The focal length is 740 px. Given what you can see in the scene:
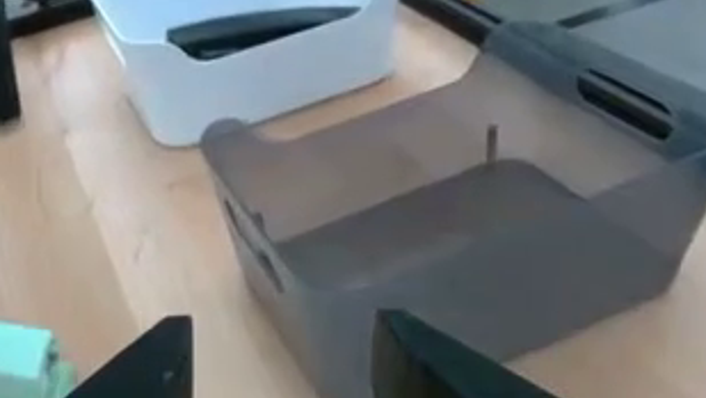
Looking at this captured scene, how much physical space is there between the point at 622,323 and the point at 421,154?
0.439 ft

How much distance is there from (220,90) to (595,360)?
0.27 meters

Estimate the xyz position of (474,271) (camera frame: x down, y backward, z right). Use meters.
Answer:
(0.027, -0.284, 0.042)

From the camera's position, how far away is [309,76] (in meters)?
0.50

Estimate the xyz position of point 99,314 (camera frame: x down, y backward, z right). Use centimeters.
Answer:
(5.9, -36.1, -13.0)

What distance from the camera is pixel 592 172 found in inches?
15.99

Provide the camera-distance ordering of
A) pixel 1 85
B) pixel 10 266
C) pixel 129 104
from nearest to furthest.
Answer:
pixel 1 85
pixel 10 266
pixel 129 104

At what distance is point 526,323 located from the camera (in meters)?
0.32

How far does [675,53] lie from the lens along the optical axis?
2.32 m

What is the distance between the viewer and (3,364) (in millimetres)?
288

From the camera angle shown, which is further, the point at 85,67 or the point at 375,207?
the point at 85,67

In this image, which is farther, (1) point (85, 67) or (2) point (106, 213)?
(1) point (85, 67)

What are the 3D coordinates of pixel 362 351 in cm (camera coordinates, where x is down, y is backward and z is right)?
(5.8, -28.7, 0.2)

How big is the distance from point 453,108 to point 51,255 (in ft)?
0.79

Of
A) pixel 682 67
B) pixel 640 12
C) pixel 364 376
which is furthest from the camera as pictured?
pixel 640 12

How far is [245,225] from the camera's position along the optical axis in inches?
12.42

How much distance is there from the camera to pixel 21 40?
0.64 meters

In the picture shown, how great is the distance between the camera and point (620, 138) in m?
0.39

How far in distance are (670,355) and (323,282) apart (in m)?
0.15

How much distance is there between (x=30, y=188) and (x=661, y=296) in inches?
14.22

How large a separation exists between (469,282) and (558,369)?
0.07m

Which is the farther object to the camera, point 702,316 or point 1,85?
point 702,316

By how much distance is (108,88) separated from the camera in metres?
0.56
